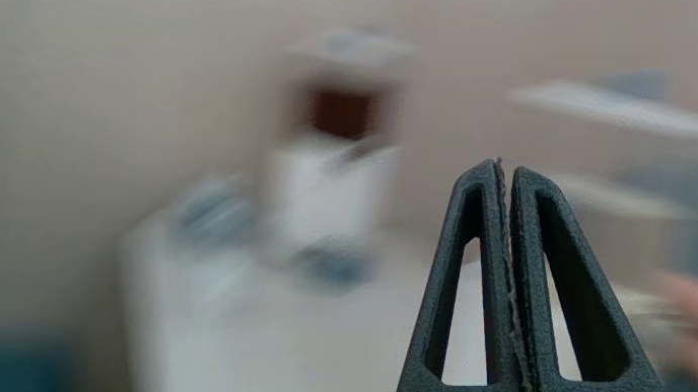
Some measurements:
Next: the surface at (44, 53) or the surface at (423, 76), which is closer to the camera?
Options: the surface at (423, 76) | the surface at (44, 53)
the surface at (44, 53)

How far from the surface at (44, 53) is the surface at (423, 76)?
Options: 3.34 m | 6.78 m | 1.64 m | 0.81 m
0.81 m

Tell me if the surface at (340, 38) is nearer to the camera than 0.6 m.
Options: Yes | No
No

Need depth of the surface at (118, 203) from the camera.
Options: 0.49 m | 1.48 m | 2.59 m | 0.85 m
1.48 m

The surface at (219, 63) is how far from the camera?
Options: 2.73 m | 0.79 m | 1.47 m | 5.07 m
1.47 m

